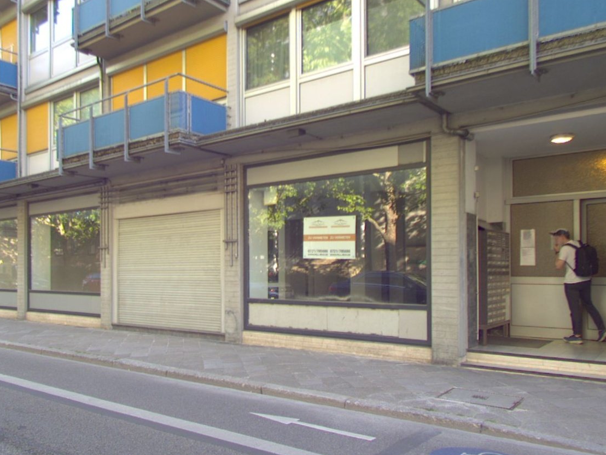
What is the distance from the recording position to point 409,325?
8.62m

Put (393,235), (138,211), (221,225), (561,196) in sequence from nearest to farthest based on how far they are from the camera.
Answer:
(561,196) < (221,225) < (138,211) < (393,235)

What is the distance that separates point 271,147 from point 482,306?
435 cm

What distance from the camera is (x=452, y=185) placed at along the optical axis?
826 centimetres

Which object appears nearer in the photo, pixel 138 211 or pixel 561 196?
pixel 561 196

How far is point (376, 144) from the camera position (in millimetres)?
8927

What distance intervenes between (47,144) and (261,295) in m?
8.03

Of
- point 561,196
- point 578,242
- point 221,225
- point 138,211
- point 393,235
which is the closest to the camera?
point 578,242

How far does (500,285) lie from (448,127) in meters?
3.37

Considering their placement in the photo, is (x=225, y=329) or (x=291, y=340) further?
(x=225, y=329)

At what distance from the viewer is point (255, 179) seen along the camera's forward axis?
10316 millimetres

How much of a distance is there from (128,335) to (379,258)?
7152mm

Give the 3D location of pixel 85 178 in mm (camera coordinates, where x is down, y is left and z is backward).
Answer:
(-1139, 5157, -12425)

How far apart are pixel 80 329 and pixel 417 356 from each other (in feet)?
27.6

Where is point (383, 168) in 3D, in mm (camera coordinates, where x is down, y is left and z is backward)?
(-884, -1223, -8976)

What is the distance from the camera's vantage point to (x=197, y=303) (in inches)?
432

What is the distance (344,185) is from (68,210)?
7.64 metres

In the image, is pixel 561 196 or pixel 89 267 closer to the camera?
pixel 561 196

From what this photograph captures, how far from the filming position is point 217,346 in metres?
10.0

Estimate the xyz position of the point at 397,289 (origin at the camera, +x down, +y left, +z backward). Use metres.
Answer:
(1.82, -2.75, -16.89)

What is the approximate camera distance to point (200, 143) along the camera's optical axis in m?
9.71

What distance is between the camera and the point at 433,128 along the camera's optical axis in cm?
851

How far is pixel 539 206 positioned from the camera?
1010 cm
